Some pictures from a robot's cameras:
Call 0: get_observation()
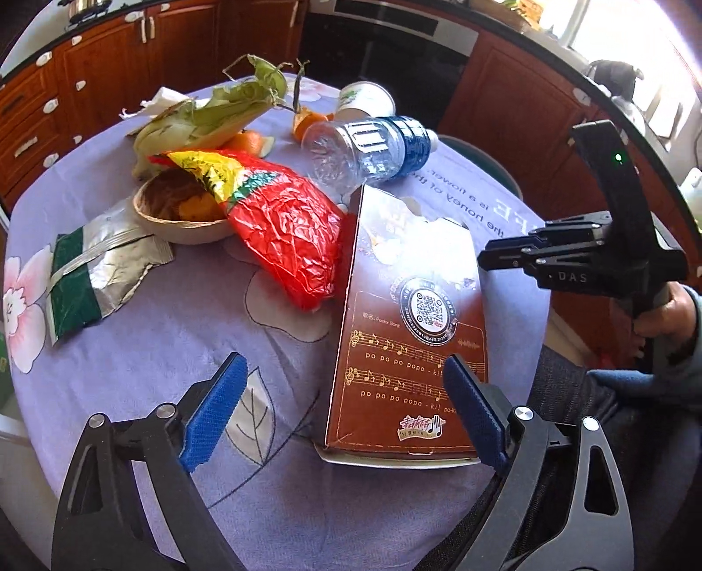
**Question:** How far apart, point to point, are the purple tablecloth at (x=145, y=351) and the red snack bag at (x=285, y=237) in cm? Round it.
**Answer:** ~12 cm

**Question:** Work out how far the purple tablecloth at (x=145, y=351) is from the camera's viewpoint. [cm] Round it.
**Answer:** ~13 cm

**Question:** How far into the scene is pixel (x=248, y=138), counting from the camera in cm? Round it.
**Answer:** ~22 cm

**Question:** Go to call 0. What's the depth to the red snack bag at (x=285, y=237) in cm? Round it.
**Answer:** ~16 cm

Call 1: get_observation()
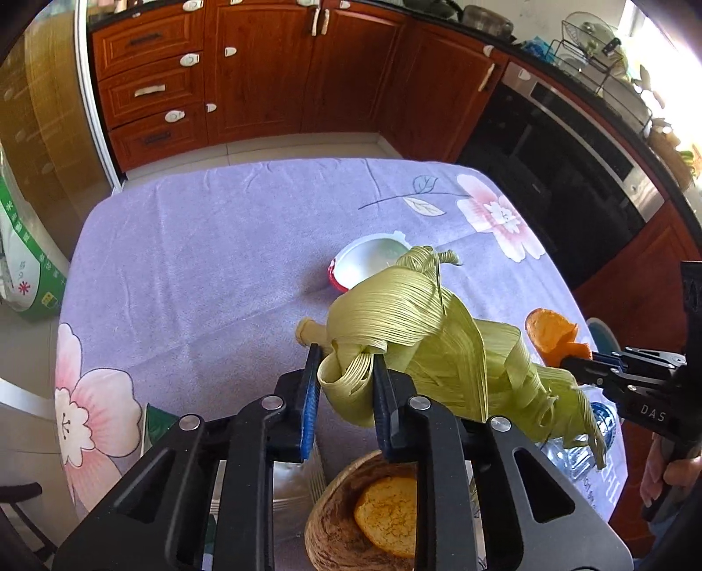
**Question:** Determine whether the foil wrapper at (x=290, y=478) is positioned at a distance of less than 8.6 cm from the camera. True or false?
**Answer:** false

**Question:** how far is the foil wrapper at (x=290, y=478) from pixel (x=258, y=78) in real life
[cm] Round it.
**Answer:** ~112 cm

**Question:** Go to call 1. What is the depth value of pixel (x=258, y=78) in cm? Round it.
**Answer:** ~76 cm

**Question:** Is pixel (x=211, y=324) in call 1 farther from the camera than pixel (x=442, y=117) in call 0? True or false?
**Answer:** false

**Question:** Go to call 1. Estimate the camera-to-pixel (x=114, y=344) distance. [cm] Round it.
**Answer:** ~15 cm

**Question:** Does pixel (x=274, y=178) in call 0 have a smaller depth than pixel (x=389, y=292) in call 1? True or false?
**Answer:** false

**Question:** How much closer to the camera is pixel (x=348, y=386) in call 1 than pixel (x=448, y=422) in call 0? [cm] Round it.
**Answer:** 3 cm

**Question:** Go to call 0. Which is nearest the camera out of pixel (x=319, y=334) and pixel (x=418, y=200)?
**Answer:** pixel (x=319, y=334)

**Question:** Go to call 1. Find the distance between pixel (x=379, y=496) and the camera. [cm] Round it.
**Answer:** ~12 cm

